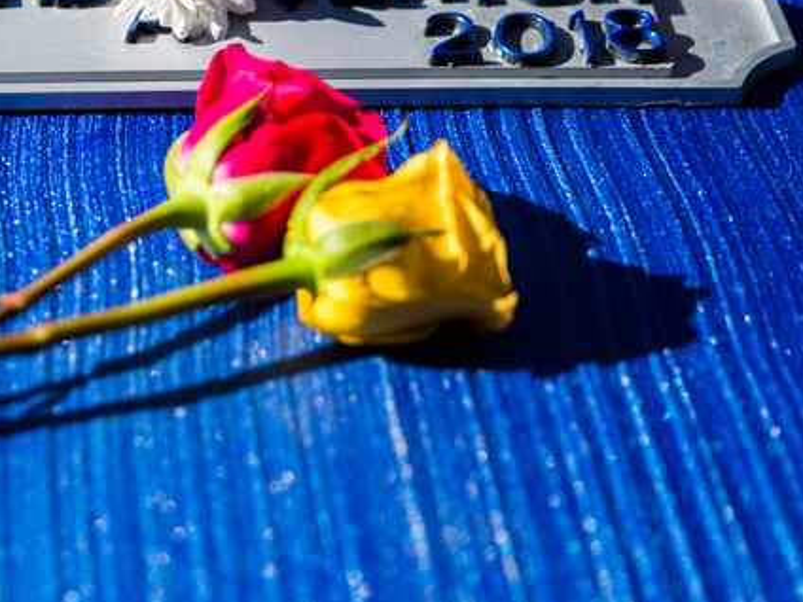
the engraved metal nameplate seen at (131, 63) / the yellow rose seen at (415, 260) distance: 9.5cm.
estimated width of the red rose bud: 3.5cm.
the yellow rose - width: 3.3cm.
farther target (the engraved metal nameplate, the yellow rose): The engraved metal nameplate.
